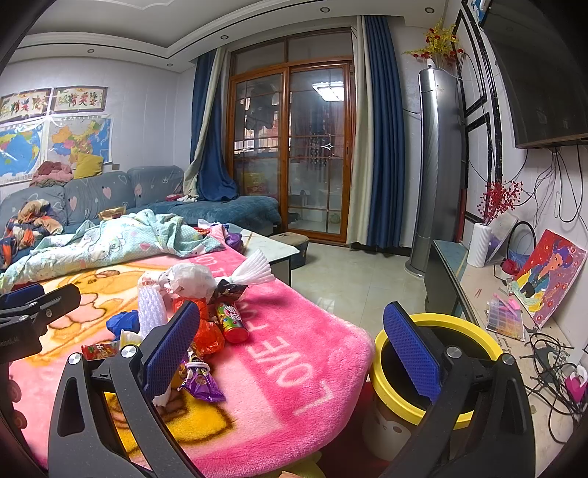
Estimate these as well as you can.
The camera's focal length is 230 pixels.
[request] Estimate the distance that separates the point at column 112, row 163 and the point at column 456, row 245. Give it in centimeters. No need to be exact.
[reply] 368 centimeters
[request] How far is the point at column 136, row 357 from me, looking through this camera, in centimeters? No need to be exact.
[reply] 6 centimeters
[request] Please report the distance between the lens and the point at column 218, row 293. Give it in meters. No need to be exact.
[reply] 0.33 meters
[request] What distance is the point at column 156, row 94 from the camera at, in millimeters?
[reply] 2473 millimeters
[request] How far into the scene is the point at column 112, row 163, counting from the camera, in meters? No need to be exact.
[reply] 2.14 meters
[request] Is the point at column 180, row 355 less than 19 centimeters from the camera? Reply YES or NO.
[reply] YES
